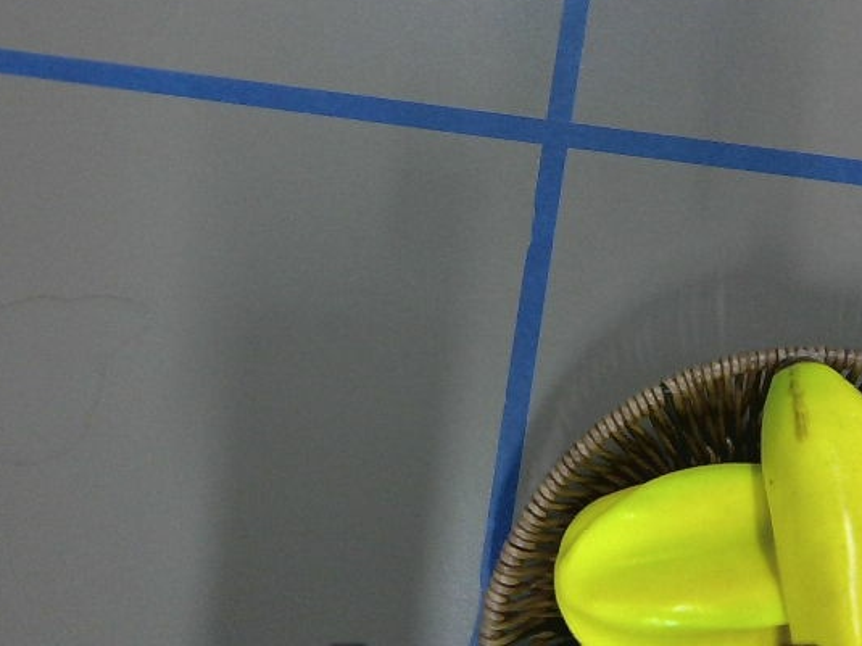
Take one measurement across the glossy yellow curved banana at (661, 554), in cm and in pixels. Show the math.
Actual size: about 6.6 cm
Edges: (559, 554), (772, 554)
Apparent size = 772 - 559 = 213 px
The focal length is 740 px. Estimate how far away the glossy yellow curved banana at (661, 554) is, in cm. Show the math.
Distance from the camera = focal length * actual size / apparent size = 740 * 6.6 / 213 = 22.9 cm
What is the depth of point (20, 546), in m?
0.306
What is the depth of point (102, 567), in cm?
30.5
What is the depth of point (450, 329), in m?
0.301
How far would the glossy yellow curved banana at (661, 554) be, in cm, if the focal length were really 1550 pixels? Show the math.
Distance from the camera = focal length * actual size / apparent size = 1550 * 6.6 / 213 = 48.0 cm
